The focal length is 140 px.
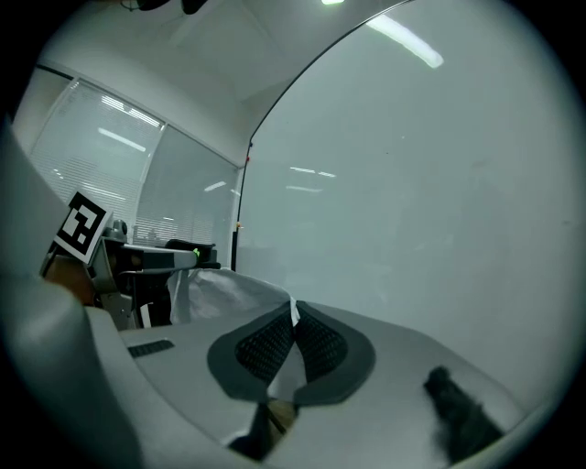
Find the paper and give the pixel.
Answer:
[224,289]

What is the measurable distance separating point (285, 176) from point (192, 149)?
1950 millimetres

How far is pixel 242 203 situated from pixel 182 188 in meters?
1.38

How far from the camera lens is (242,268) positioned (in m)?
0.54

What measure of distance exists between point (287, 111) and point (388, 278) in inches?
21.10

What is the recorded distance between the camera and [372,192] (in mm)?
153

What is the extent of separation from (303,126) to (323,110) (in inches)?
2.63

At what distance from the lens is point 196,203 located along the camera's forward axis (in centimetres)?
153.8

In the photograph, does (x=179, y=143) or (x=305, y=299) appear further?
(x=179, y=143)

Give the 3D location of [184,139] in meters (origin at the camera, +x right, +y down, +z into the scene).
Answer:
(-1.406, -1.201, 1.272)

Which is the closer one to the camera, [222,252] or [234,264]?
[234,264]

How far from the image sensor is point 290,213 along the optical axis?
0.938 ft

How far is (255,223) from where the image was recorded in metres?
0.45

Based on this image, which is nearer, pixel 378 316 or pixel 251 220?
pixel 378 316

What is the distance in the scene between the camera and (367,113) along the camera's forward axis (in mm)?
155

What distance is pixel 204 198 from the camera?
5.362 ft

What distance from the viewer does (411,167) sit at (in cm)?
11.4

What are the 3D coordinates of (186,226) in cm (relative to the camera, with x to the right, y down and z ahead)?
(-132.6, -9.0, 143.3)
